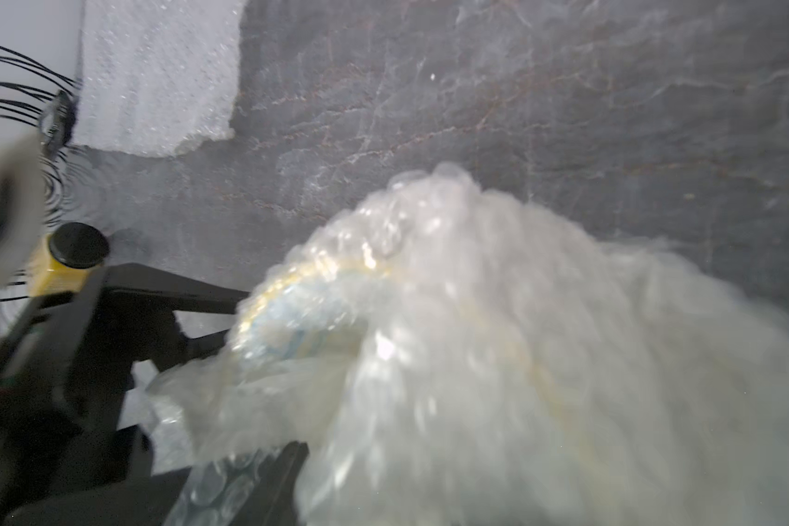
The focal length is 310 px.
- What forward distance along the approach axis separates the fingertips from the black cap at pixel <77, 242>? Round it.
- 0.23 meters.
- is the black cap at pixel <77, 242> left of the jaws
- Yes.
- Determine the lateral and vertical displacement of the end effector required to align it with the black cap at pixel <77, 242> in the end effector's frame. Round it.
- Left: 0.30 meters, down: 0.02 meters.
